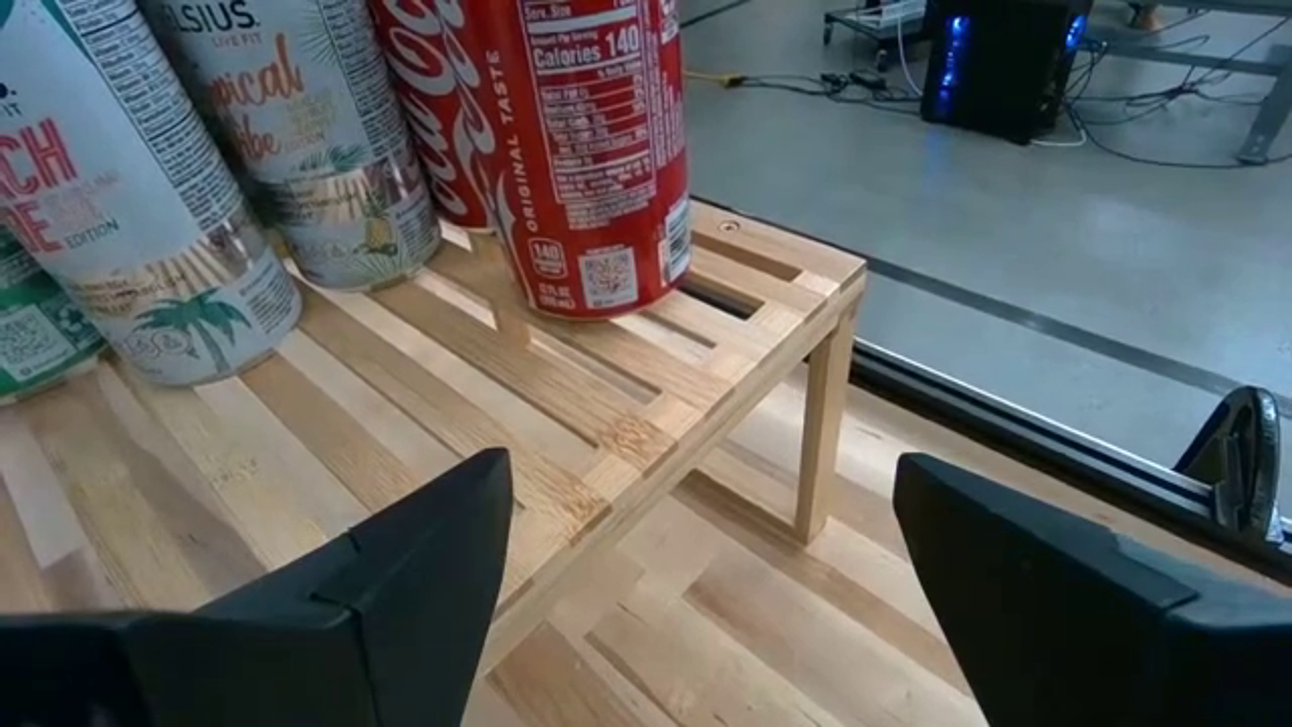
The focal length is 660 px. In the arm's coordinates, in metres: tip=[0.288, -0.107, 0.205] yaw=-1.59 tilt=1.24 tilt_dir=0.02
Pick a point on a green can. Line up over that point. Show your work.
Green can: pixel (51, 344)
Going straight down, the gripper lands at: (734, 635)
Offset right in the picture ≈ -0.209 m
Offset up in the picture ≈ 0.090 m
Picture right, in the arm's axes = (cos(yaw), sin(yaw)) = (cos(-1.59), sin(-1.59)) = (-0.019, -1.000)
Picture up, in the arm's axes = (-sin(yaw), cos(yaw)) = (1.000, -0.019)
Move = offset right · picture right + offset up · picture up = -0.209 · (-0.019, -1.000) + 0.090 · (1.000, -0.019) = (0.094, 0.207) m
Target = tip + move = (0.288, -0.107) + (0.094, 0.207) = (0.382, 0.100) m
Length of the move = √(0.094² + 0.207²) = 0.227 m
Already lined up (within 0.02 m)? 0.227 ≥ 0.02, so no
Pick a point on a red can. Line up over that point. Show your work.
Red can: pixel (572, 79)
Going straight down, the gripper lands at: (734, 635)
Offset right in the picture ≈ -0.029 m
Offset up in the picture ≈ 0.100 m
Picture right, in the arm's axes = (cos(yaw), sin(yaw)) = (cos(-1.59), sin(-1.59)) = (-0.019, -1.000)
Picture up, in the arm's axes = (-sin(yaw), cos(yaw)) = (1.000, -0.019)
Move = offset right · picture right + offset up · picture up = -0.029 · (-0.019, -1.000) + 0.100 · (1.000, -0.019) = (0.101, 0.027) m
Target = tip + move = (0.288, -0.107) + (0.101, 0.027) = (0.389, -0.080) m
Length of the move = √(0.101² + 0.027²) = 0.105 m
Already lined up (within 0.02 m)? 0.105 ≥ 0.02, so no
